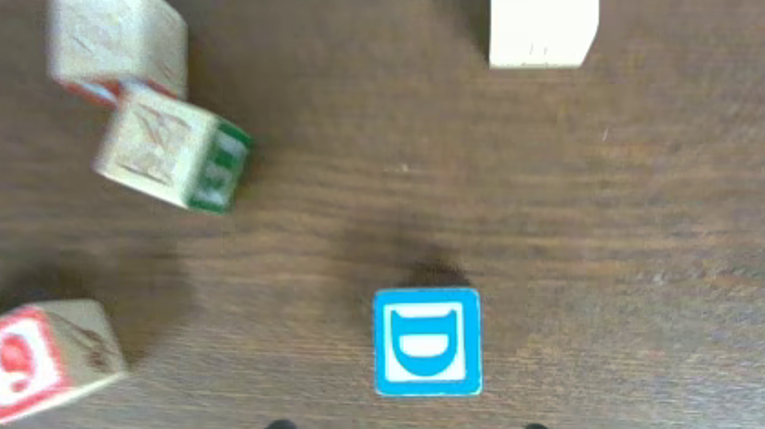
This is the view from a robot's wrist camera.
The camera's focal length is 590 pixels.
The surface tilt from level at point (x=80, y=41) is 2 degrees.
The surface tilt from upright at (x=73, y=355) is 2 degrees.
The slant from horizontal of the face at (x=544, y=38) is 84 degrees.
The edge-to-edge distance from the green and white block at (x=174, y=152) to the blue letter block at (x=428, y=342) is 6.4 centimetres.
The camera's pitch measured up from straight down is 10 degrees.
